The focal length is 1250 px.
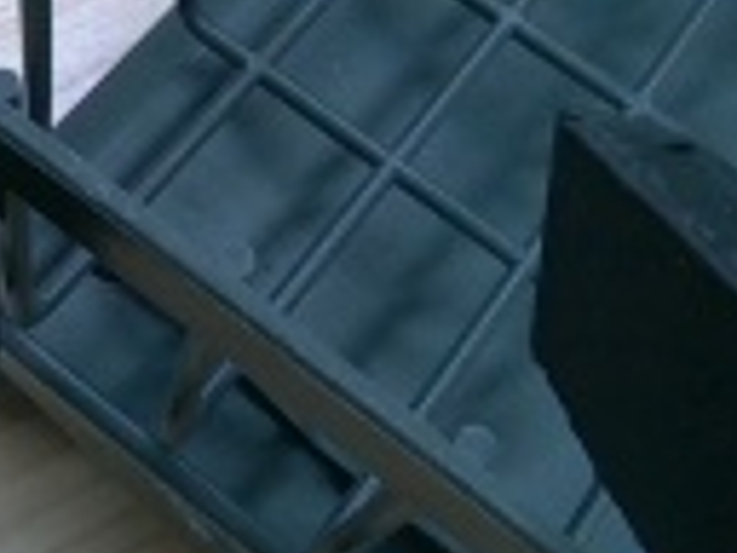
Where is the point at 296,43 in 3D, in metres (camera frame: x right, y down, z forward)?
(-0.012, -0.037, 0.197)

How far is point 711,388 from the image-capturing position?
0.278 feet

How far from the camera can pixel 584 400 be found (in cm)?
10.1

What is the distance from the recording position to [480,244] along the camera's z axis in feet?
0.628

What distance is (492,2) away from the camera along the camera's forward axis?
0.199 metres

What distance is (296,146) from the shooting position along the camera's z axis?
7.49 inches

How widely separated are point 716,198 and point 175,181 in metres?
0.106

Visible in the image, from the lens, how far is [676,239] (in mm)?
88

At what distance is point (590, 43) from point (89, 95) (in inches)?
3.24

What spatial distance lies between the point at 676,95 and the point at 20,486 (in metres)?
0.121

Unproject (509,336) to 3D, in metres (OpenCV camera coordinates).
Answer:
(0.019, 0.008, 0.187)

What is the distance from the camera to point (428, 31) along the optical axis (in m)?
0.204

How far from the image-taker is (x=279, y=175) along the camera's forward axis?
0.615 ft

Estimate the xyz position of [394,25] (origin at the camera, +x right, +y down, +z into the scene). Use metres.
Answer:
(0.004, -0.041, 0.202)

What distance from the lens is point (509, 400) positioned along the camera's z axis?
183mm
